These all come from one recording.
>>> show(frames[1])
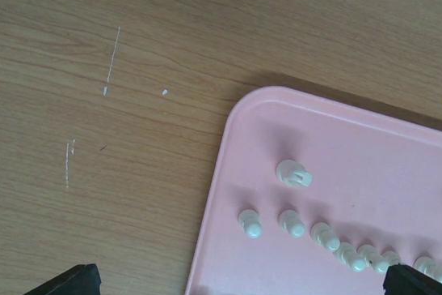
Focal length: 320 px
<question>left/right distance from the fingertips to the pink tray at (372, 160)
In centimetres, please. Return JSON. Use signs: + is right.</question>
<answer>{"right_cm": 9.8}</answer>
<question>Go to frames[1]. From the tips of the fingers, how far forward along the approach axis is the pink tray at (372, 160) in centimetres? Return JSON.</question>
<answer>{"value_cm": 14.5}</answer>
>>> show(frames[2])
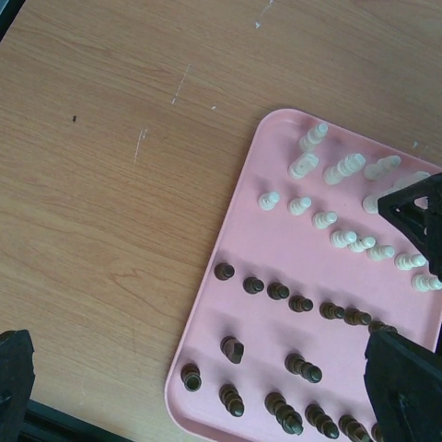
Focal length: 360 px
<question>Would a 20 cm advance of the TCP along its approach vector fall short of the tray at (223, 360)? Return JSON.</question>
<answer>{"value": false}</answer>
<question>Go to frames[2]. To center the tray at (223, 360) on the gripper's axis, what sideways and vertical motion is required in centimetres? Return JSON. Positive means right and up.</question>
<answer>{"right_cm": 2.1, "up_cm": -17.0}</answer>
